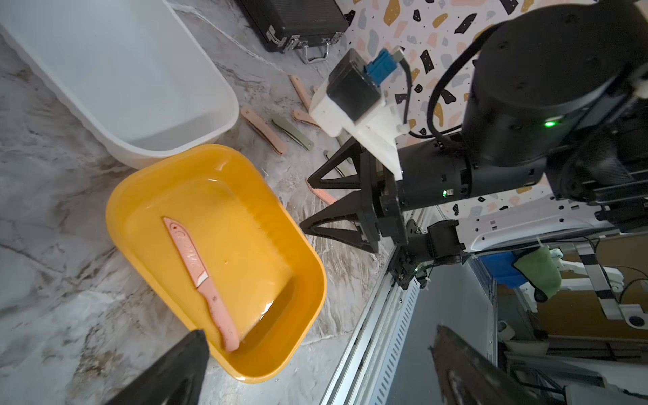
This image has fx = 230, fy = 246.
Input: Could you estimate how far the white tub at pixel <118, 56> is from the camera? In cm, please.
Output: 28.9 centimeters.
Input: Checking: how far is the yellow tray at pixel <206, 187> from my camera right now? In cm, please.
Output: 31.1 centimeters.
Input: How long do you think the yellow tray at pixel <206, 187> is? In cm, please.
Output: 24.0 centimeters.
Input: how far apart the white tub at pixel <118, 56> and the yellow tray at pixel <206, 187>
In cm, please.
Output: 18.6 centimeters.
